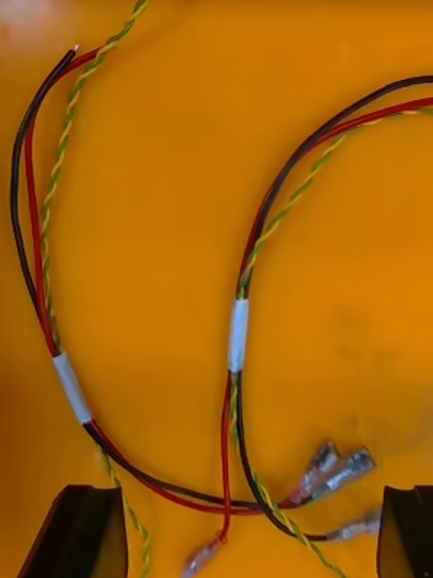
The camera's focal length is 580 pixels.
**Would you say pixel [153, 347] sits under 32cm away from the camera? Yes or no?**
yes

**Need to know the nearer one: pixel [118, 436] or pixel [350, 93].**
pixel [350, 93]

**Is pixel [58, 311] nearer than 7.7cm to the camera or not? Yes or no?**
no

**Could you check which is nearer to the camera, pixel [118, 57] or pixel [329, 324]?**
pixel [118, 57]

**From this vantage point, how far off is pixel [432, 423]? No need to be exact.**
roughly 18cm

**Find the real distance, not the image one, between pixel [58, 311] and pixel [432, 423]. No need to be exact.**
roughly 12cm

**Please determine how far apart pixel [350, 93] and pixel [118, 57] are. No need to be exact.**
roughly 6cm

